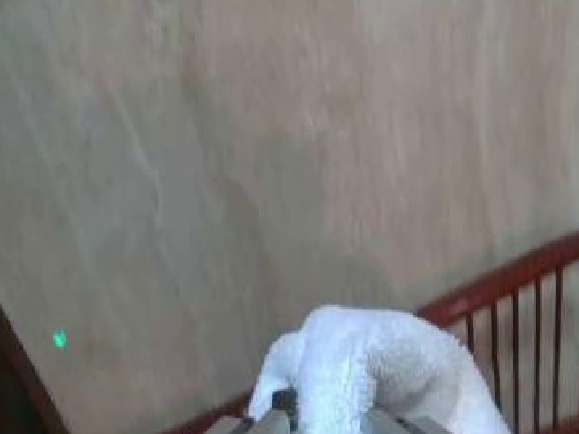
[request] For my depth test, please say which of the towel located at (370, 370) and the spot at pixel (290, 261) is the farther object.
[reply] The spot at pixel (290, 261).
[request] Which is closer to the camera if you compare the spot at pixel (372, 328) and the spot at pixel (431, 270)?
[reply] The spot at pixel (372, 328).
[request] Can you measure the spot at pixel (161, 301) to the towel located at (370, 370), in cm?
[reply] ~19.8 centimetres.
[request] Tell which is farther away: the spot at pixel (377, 359) or the spot at pixel (161, 301).
[reply] The spot at pixel (161, 301).
[request] What's the distance between the spot at pixel (431, 270) and the spot at pixel (217, 267), in cm?
[reply] ~15.5 centimetres.
